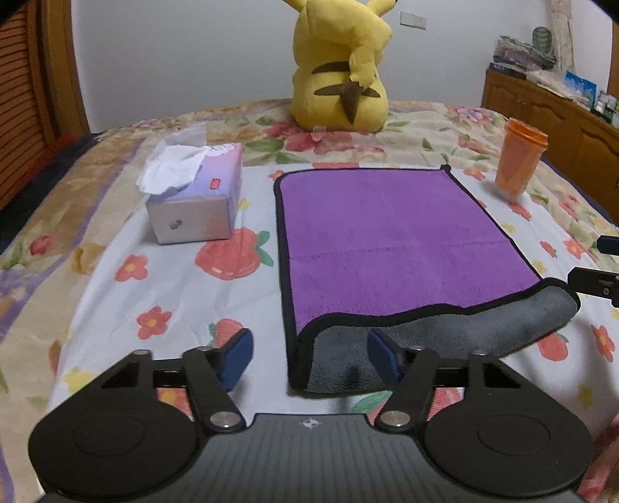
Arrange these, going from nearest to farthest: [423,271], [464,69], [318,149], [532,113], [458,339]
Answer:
[458,339], [423,271], [318,149], [532,113], [464,69]

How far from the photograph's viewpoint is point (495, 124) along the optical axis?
31.38 inches

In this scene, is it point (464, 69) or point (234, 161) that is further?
point (464, 69)

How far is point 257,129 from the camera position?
645 millimetres

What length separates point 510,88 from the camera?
1.19 m

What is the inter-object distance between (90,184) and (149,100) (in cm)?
126.7

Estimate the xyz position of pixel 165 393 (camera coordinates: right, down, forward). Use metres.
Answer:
(-0.104, 0.089, 0.171)

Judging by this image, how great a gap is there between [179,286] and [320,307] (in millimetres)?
133

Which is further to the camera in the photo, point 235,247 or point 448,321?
point 235,247

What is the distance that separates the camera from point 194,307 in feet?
0.76

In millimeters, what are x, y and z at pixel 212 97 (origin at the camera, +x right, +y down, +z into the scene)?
(-560, -950, 1331)

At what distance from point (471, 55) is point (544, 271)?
1.83 meters

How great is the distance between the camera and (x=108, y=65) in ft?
3.29

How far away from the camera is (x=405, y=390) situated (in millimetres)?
72

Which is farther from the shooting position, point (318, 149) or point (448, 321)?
point (318, 149)

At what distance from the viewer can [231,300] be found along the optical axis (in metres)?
0.24

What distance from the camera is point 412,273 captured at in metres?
0.27

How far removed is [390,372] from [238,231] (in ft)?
0.82

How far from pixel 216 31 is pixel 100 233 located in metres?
1.41

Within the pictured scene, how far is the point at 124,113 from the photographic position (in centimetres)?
125.6

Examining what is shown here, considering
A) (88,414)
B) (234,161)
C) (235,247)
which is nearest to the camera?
(88,414)

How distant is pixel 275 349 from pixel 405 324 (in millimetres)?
99

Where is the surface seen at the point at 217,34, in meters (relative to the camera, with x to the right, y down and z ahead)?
(-0.500, -1.222, 1.072)
